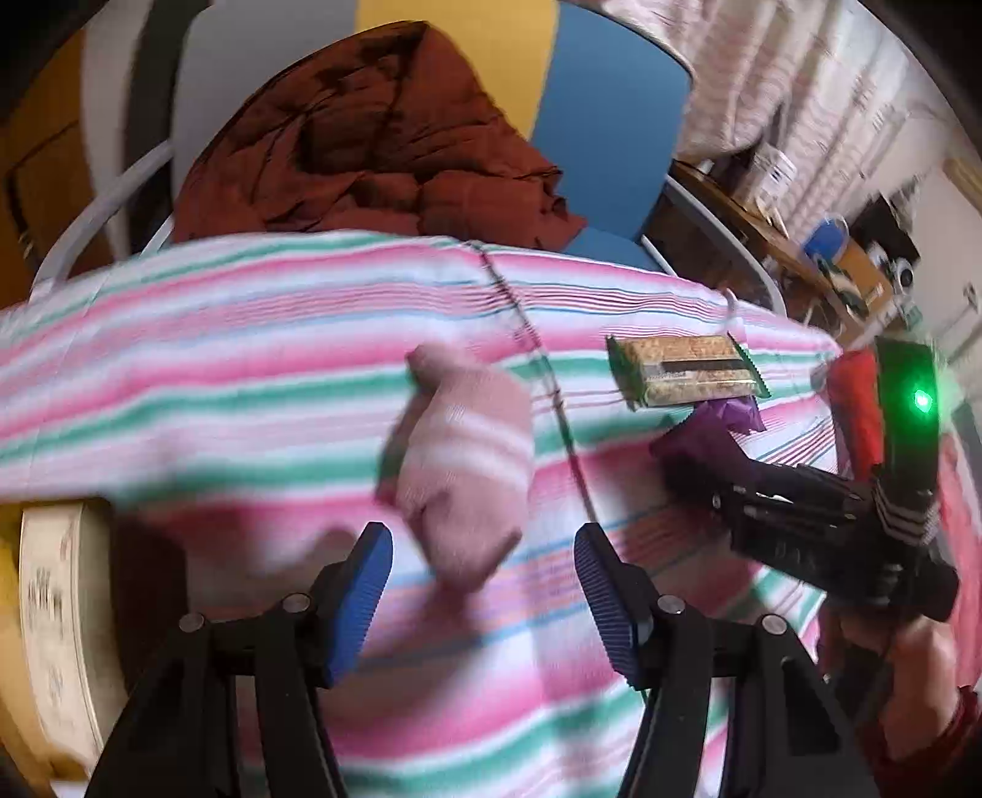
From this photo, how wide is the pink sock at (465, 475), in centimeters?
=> I'd estimate 5.1 centimeters.
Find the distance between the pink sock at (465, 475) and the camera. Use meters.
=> 0.132 meters.
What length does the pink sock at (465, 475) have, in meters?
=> I'd say 0.094 meters.
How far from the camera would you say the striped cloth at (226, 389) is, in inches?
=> Around 6.3 inches.
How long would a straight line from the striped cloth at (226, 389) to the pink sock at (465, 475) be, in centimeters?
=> Around 13.4 centimeters.
